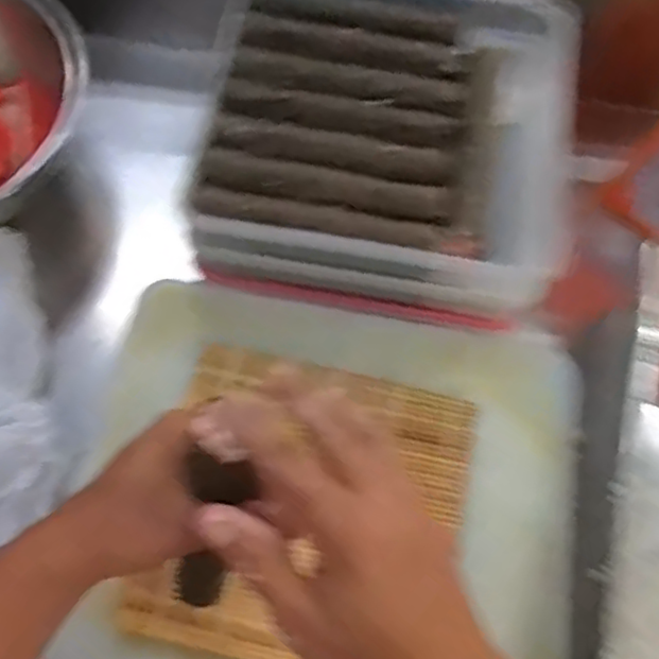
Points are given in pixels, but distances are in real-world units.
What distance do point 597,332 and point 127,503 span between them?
624 mm

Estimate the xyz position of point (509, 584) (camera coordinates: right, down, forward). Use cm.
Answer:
(13.3, 19.1, 52.6)

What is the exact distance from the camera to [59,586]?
1.116 ft

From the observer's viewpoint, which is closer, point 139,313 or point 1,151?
point 139,313

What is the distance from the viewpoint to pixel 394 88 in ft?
2.092

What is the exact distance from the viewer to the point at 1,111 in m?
0.687

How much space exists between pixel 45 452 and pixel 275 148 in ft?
1.034

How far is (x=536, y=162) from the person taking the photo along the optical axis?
2.227 feet

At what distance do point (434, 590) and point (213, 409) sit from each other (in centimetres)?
13.3

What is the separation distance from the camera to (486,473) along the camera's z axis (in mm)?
573

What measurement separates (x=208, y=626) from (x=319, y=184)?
36.5 centimetres

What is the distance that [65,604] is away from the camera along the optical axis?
1.132ft

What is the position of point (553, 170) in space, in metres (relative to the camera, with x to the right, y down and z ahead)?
(0.199, -0.142, 0.679)

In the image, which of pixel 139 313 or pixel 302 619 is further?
pixel 139 313

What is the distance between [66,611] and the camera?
345mm

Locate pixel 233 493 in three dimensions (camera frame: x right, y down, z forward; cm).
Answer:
(-5.1, 8.7, 36.1)

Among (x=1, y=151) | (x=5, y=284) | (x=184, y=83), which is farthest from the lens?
(x=184, y=83)

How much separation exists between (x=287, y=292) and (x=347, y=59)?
209mm

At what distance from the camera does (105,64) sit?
2.326 ft

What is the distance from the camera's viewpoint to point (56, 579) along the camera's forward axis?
0.339 meters

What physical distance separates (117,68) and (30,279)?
0.799 ft

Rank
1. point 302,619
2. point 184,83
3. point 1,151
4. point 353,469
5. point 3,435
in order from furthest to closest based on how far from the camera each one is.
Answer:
point 184,83 > point 1,151 > point 3,435 > point 353,469 > point 302,619

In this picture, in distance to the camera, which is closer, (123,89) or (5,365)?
(5,365)
